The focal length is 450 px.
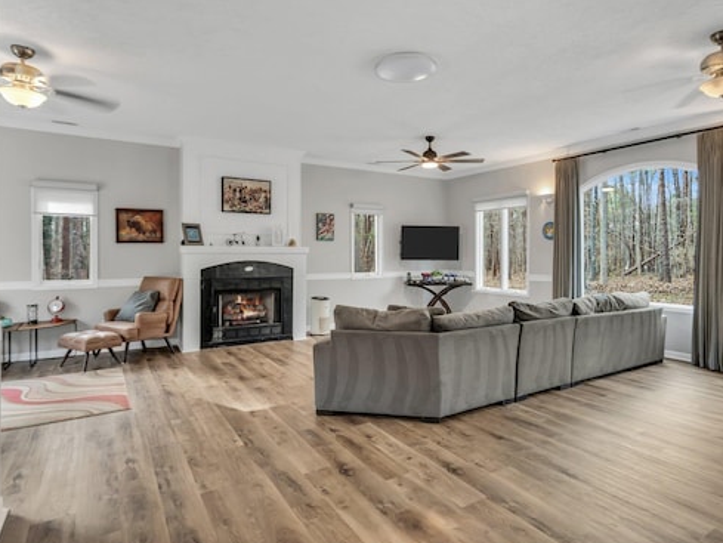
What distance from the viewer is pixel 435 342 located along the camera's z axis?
11.1 ft

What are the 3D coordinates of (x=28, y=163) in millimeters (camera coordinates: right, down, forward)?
(-3997, -1307, 5798)

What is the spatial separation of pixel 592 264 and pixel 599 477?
4.60 m

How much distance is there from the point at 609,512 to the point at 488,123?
433cm

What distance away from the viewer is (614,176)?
19.8 feet

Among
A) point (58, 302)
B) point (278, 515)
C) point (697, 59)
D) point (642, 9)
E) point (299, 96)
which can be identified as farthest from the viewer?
point (58, 302)

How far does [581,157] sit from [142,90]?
5.52m

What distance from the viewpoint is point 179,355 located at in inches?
233

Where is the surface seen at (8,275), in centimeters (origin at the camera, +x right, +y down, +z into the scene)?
(-415, 5, 571)

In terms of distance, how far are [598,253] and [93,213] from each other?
22.6ft

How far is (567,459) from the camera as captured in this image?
2776 millimetres

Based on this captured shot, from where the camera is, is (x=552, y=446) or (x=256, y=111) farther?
(x=256, y=111)

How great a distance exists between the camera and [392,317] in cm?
357

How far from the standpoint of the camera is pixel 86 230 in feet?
20.0

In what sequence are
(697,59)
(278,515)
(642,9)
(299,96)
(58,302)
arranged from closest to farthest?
(278,515) < (642,9) < (697,59) < (299,96) < (58,302)

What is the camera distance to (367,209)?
8.07 metres

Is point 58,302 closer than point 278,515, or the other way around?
point 278,515

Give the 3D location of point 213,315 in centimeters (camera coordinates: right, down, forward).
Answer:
(-197, 60, 631)

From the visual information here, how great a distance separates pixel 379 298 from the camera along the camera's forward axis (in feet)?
27.2

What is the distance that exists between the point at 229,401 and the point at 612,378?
3.77m

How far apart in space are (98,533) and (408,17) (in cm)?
332

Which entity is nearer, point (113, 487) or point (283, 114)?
point (113, 487)

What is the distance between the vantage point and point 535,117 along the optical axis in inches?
200
